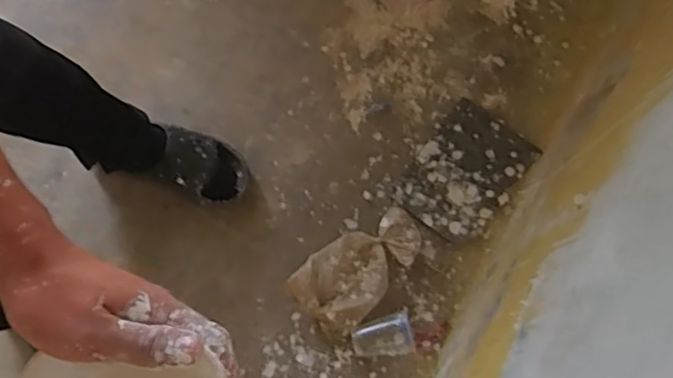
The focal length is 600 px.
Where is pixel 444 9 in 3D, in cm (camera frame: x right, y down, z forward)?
(20.5, -34.2, 115.1)

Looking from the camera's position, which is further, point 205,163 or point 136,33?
point 136,33

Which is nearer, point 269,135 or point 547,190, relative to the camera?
point 547,190

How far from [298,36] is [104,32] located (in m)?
0.354

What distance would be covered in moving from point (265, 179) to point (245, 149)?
67 millimetres

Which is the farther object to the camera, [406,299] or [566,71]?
[566,71]

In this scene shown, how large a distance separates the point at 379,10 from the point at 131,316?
36.71 inches

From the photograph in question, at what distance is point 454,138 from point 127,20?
63.6 cm

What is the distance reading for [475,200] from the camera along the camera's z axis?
3.407 ft

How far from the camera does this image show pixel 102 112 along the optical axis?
0.911 metres

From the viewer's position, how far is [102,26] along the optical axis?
3.622 ft

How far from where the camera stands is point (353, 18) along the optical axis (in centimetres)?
113.6

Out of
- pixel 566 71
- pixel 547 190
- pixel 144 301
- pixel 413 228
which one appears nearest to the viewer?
pixel 144 301

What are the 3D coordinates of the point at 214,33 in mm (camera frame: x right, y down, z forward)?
(-224, -286, 1109)

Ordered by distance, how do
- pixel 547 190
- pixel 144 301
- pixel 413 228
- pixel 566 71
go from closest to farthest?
pixel 144 301 < pixel 547 190 < pixel 413 228 < pixel 566 71

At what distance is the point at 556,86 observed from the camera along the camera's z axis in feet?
3.646

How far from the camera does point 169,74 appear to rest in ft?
3.554

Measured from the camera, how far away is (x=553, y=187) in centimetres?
88.2

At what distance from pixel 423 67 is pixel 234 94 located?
35.0cm

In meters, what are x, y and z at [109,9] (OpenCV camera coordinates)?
(-0.420, -0.334, 1.116)

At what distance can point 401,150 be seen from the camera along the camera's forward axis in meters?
1.062

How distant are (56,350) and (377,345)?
701 millimetres

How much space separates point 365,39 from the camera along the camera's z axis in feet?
3.691
